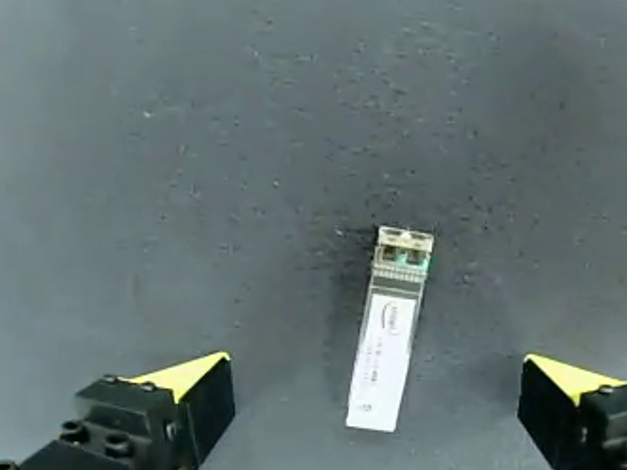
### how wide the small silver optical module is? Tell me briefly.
Close to 1.2cm.

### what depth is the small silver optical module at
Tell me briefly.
About 9.8cm from the camera.

